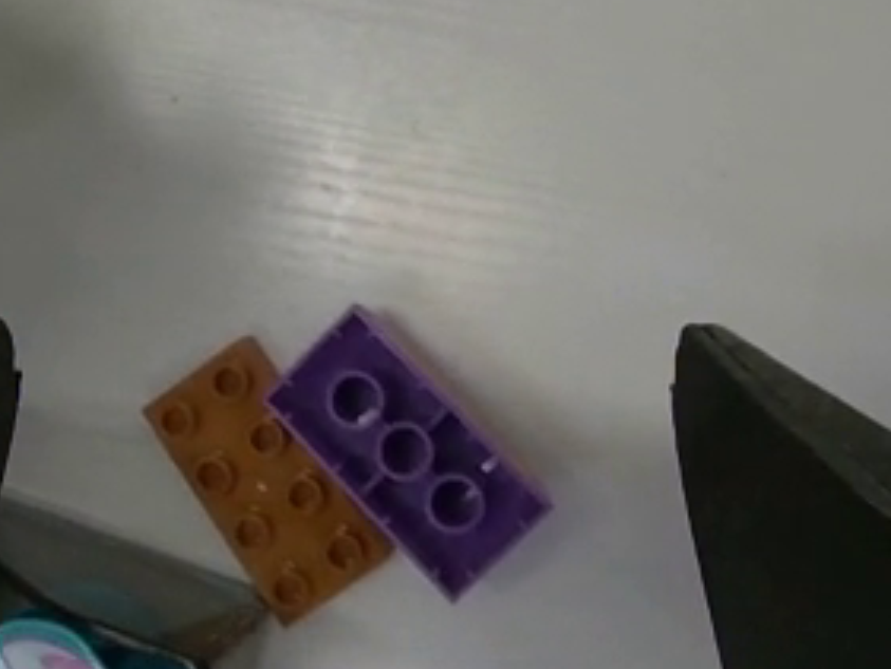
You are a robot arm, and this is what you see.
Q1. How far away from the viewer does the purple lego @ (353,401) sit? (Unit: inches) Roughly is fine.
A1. Somewhere near 11 inches.

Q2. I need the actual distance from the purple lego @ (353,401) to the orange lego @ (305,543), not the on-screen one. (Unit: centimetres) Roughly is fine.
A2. Around 4 centimetres.

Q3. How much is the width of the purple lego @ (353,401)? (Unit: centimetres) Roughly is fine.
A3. I'd put it at 3 centimetres.

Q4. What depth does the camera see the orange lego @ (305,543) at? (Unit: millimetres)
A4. About 294 millimetres from the camera.

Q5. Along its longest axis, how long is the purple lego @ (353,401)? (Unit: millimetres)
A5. It measures roughly 62 millimetres.

